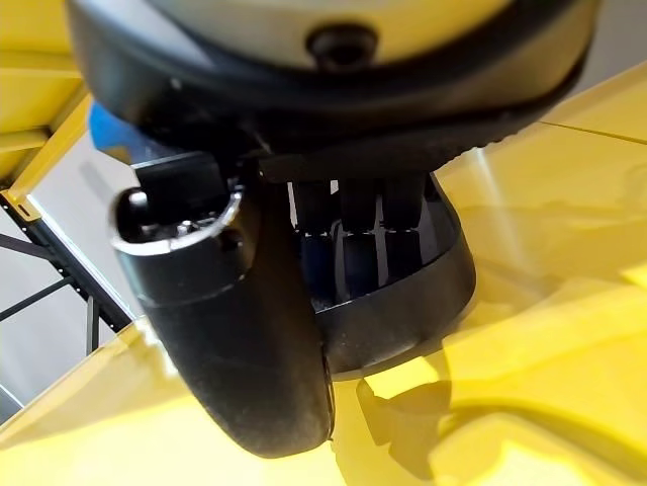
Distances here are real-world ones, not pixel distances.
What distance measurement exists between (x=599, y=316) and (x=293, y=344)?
110 millimetres

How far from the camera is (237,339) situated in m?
0.063

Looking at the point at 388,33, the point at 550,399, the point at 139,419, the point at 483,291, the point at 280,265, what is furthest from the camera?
the point at 139,419

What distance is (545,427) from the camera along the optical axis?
8.7cm

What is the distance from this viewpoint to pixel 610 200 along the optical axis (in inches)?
6.13

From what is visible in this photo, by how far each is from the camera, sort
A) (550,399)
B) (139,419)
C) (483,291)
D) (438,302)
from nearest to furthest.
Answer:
1. (550,399)
2. (438,302)
3. (483,291)
4. (139,419)

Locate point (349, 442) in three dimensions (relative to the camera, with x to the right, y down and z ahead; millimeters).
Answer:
(10, 72, 116)

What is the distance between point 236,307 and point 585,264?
5.75 inches

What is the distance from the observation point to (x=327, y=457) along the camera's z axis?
0.116 m

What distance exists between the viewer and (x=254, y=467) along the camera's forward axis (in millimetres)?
132

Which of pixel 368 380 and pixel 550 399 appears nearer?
pixel 550 399

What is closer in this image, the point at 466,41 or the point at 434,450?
the point at 466,41

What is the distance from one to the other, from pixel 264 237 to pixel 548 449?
0.309ft

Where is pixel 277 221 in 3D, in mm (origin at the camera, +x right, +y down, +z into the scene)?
(-11, -8, 71)

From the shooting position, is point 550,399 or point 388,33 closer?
point 388,33

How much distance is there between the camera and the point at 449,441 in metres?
0.097

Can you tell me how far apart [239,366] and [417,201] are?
82mm

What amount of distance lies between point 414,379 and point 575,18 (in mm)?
118

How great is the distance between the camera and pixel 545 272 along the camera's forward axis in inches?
5.38

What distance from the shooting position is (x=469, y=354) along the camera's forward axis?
0.121m

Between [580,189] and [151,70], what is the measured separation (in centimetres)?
22.1

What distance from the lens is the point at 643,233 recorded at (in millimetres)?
127

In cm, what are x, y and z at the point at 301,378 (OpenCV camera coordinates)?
(-0.5, 3.0, 7.4)
